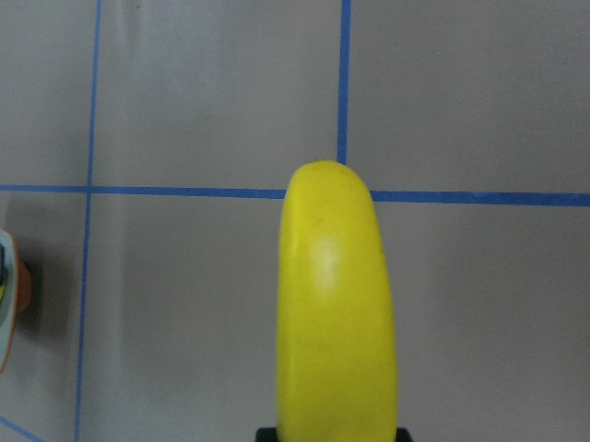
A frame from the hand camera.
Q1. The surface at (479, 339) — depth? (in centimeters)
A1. Approx. 35.2 cm.

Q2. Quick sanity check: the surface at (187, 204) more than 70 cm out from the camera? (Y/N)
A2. N.

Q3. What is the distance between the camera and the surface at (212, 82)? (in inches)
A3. Approx. 20.0 in.

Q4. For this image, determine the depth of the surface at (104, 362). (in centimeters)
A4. Approx. 59.4 cm.

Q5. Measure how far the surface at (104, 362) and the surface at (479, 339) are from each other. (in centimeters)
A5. Approx. 49.5 cm.

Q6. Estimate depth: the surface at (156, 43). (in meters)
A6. Approx. 0.558 m.

